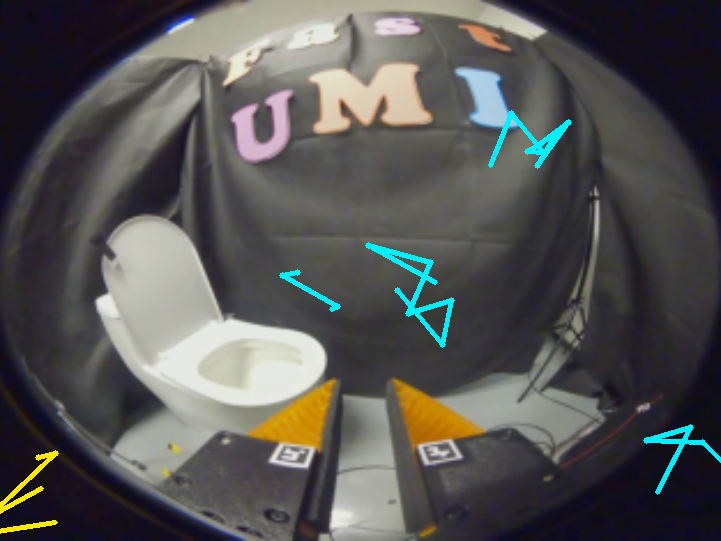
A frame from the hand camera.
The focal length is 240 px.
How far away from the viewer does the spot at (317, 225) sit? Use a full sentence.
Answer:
The camera sees the spot at (317, 225) at a depth of 817 millimetres.
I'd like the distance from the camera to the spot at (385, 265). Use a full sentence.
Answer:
The depth of the spot at (385, 265) is 815 millimetres.
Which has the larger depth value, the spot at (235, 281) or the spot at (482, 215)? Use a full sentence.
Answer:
Of the spot at (235, 281) and the spot at (482, 215), the camera is farther from the spot at (235, 281).
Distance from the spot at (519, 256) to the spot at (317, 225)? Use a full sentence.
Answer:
A straight line from the spot at (317, 225) to the spot at (519, 256) would be 721 millimetres long.
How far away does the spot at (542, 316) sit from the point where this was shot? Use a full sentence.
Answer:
As far as I can tell, the spot at (542, 316) is 816 millimetres from the camera.
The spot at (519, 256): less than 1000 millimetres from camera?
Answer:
Yes.
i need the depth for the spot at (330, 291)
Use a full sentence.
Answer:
The spot at (330, 291) sits 888 millimetres from the camera.
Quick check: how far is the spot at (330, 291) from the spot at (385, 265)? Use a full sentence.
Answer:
From the spot at (330, 291) to the spot at (385, 265) it is 236 millimetres.
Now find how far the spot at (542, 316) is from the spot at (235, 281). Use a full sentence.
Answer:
The distance from the spot at (235, 281) to the spot at (542, 316) is 1374 millimetres.
